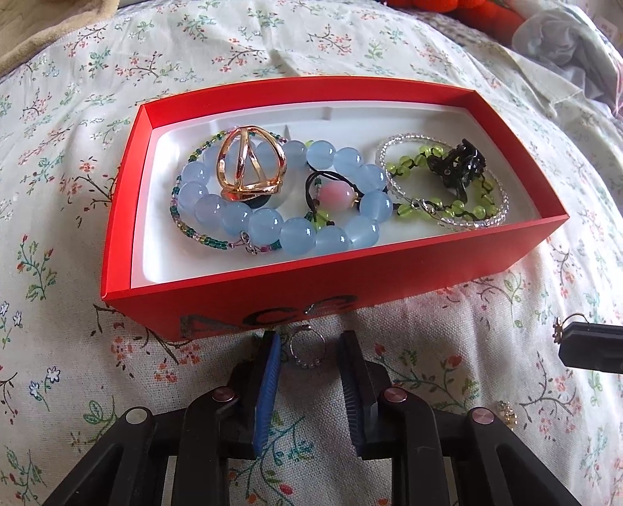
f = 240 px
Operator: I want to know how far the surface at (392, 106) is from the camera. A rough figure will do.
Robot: It's 5 in away.
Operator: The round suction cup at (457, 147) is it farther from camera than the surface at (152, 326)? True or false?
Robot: I can't spot any round suction cup.
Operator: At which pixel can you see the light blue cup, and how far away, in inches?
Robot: I can't answer that: there isn't a light blue cup in the photo.
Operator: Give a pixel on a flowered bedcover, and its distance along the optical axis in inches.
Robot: (448, 327), 5 in
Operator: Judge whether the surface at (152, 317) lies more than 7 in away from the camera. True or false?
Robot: False
